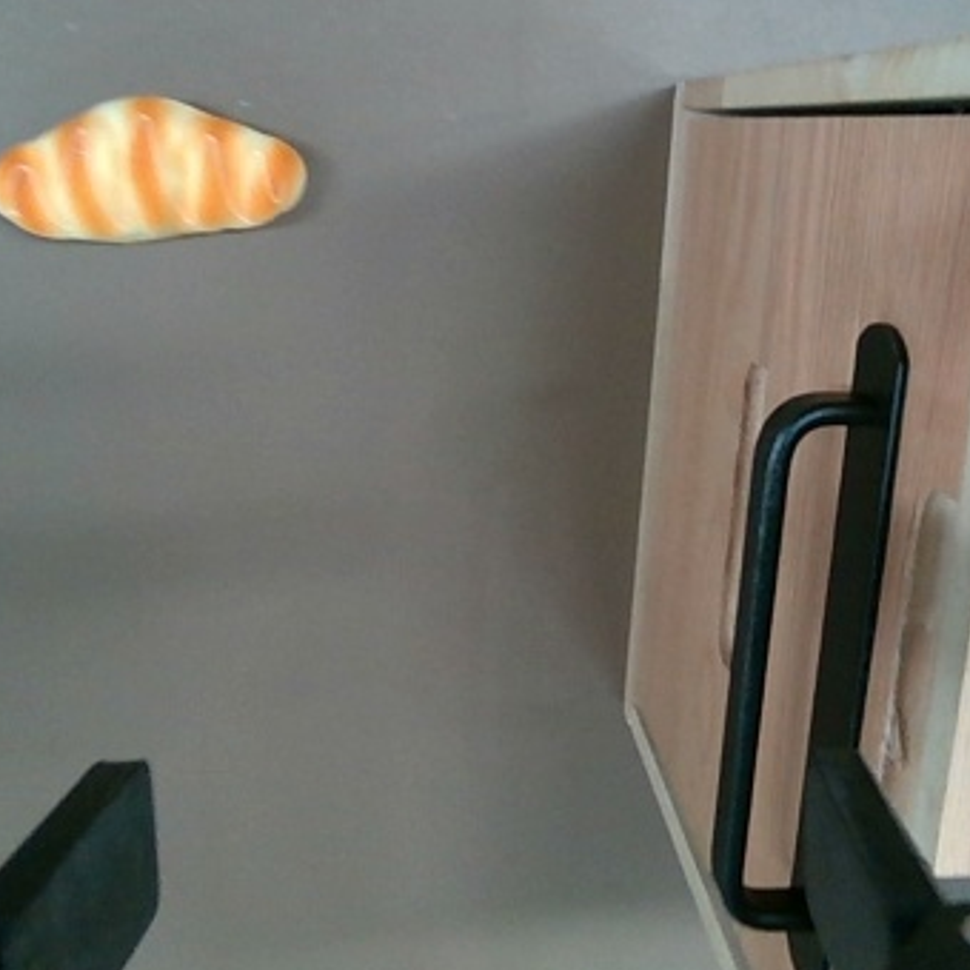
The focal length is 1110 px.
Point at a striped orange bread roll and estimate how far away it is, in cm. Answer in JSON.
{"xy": [138, 166], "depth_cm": 48.3}
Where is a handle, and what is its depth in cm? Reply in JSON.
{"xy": [868, 409], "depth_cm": 30.7}
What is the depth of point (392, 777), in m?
0.602
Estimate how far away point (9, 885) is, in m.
0.115
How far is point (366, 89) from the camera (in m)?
0.526
